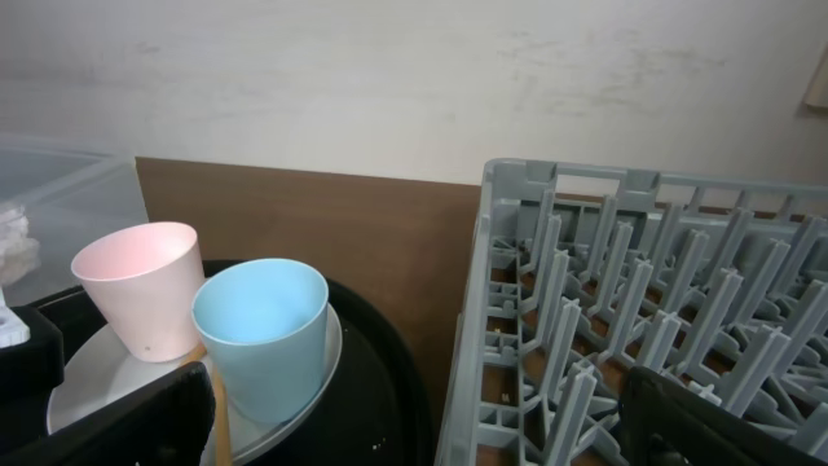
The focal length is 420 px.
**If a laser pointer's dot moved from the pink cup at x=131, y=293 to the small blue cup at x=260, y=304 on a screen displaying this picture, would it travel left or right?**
Right.

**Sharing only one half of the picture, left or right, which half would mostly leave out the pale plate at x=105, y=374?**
Right.

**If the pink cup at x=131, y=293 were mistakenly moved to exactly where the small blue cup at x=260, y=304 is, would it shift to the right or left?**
Right.

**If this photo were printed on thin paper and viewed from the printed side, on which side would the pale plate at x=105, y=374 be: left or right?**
Left.

